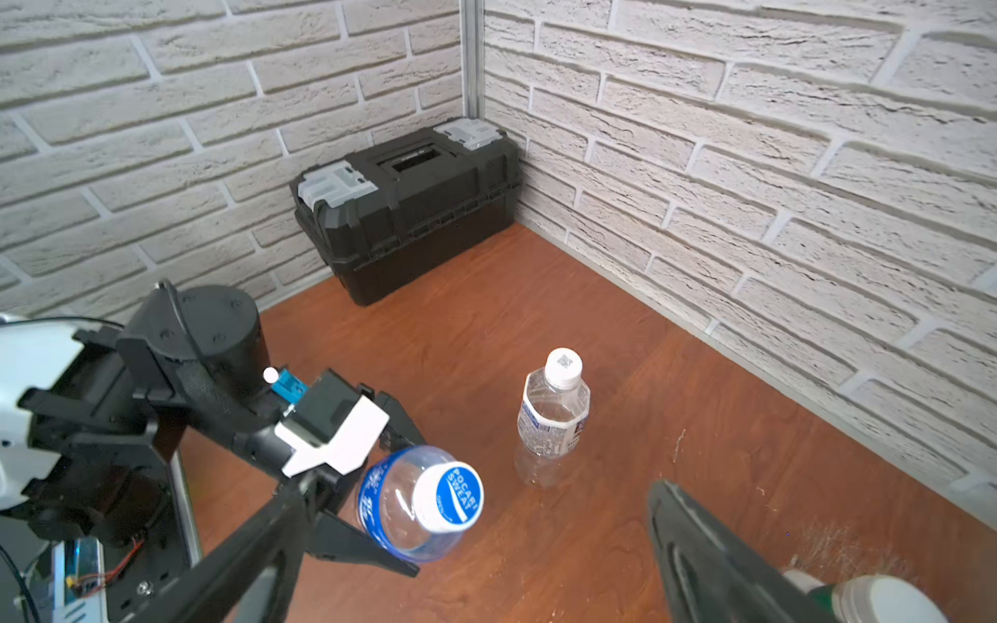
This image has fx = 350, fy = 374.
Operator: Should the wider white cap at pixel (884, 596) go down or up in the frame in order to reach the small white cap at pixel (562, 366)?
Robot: up
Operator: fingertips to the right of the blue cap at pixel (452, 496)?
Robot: yes
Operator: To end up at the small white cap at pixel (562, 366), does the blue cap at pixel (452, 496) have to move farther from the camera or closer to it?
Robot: farther
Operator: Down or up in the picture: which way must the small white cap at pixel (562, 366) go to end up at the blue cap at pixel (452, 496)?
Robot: down
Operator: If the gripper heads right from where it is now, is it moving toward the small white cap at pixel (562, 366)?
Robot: yes
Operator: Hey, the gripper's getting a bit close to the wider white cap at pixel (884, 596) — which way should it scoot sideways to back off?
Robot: left
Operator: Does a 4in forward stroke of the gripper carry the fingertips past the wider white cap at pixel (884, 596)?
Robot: yes
